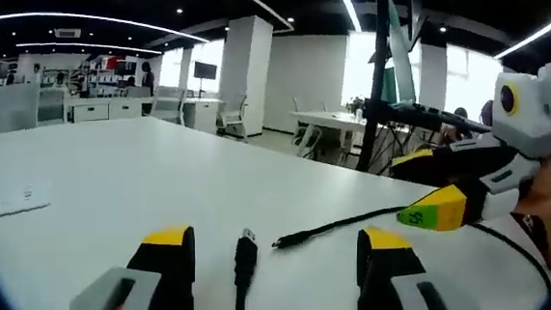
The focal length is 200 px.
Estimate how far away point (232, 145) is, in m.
0.498
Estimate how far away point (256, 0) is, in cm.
309.6
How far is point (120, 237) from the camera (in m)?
0.125
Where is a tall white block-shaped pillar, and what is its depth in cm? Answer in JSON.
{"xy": [249, 37], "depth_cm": 380.1}
